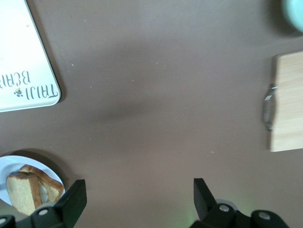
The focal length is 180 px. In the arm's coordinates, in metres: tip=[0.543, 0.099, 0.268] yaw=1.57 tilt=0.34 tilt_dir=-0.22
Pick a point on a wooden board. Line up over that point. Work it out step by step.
Wooden board: at (288, 102)
Where the gripper would land: (155, 88)
Offset right in the picture ≈ 0.291 m
Offset up in the picture ≈ -0.025 m
Picture right, in the arm's axes = (cos(yaw), sin(yaw)) = (cos(1.57), sin(1.57)) = (0.001, 1.000)
Picture up, in the arm's axes = (-sin(yaw), cos(yaw)) = (-1.000, 0.001)
Move = offset right · picture right + offset up · picture up = 0.291 · (0.001, 1.000) + (-0.025) · (-1.000, 0.001) = (0.025, 0.291) m
Target = tip + move = (0.543, 0.099) + (0.025, 0.291) = (0.568, 0.390) m
Length of the move = √(0.025² + 0.291²) = 0.292 m
Lined up before the move (within 0.02 m)? 0.292 ≥ 0.02, so no
